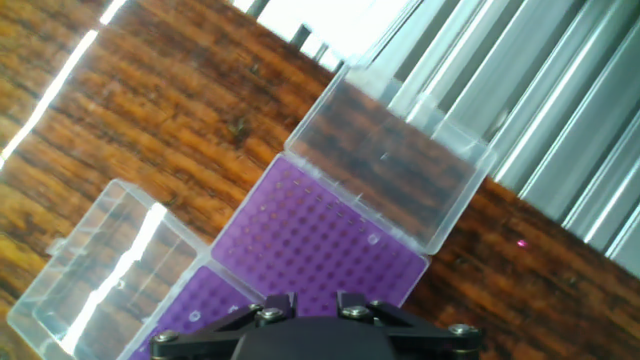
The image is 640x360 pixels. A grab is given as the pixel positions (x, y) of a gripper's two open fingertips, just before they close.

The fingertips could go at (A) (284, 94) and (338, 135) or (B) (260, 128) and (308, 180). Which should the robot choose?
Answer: A

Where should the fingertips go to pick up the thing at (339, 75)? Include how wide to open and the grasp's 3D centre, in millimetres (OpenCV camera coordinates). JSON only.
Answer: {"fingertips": [[304, 96], [331, 115]], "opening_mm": 24, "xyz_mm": [-4, -52, 334]}

